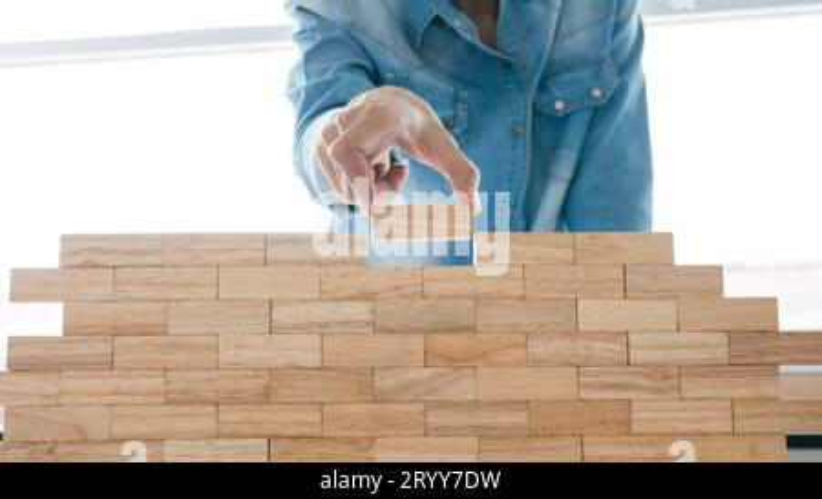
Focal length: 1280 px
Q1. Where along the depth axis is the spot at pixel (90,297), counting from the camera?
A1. 37.7 inches.

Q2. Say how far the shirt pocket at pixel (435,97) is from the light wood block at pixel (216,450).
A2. 19.4 inches.

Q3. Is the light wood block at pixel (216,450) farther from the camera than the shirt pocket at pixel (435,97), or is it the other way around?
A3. The shirt pocket.

